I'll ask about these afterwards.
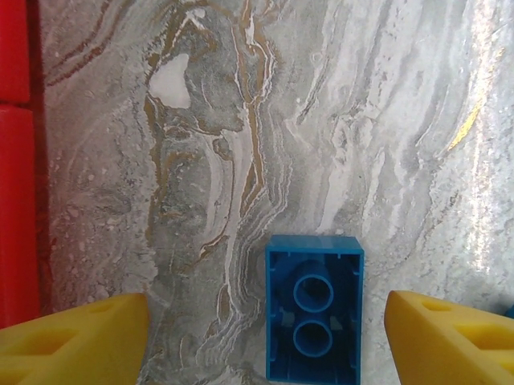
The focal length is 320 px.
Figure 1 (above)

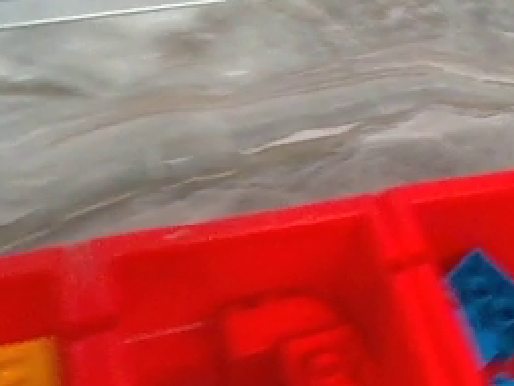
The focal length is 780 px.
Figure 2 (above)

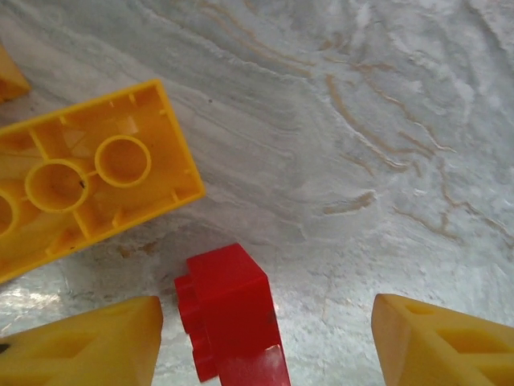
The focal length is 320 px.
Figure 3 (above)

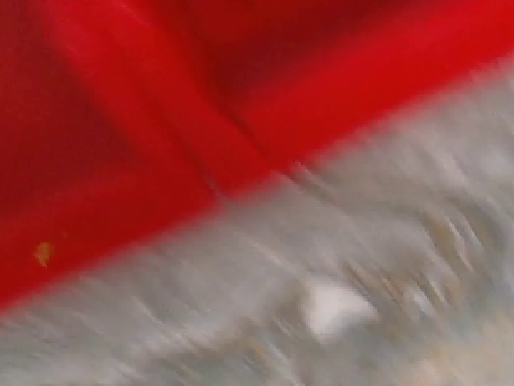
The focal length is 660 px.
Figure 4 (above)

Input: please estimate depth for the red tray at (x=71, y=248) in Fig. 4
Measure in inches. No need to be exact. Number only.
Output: 7
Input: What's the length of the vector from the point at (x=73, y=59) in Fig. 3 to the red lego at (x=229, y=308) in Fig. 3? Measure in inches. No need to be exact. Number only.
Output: 3
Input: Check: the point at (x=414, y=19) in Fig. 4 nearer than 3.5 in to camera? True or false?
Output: False
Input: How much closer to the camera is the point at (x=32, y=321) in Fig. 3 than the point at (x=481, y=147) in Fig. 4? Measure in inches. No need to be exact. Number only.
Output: 4
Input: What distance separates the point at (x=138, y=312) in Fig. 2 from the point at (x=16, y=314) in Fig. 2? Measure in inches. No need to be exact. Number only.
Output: 2
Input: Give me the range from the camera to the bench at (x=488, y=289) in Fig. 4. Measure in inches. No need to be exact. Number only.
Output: 8
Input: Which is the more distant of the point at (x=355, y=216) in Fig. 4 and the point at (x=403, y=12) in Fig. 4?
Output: point at (x=355, y=216) in Fig. 4
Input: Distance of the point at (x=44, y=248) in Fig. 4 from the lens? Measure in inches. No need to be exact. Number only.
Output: 7
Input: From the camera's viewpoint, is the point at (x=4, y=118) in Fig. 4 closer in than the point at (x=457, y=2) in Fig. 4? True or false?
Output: False
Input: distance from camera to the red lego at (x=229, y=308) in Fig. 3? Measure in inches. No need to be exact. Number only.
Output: 3
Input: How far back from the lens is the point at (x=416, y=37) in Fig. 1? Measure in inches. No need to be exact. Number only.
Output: 4
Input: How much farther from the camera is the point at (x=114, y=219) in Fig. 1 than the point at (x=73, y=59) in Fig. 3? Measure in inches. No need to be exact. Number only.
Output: 2
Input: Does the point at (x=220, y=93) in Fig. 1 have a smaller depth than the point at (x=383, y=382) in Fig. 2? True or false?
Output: True
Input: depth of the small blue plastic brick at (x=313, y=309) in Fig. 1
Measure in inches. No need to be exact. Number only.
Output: 4
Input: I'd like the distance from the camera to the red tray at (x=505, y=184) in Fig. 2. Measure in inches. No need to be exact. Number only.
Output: 13
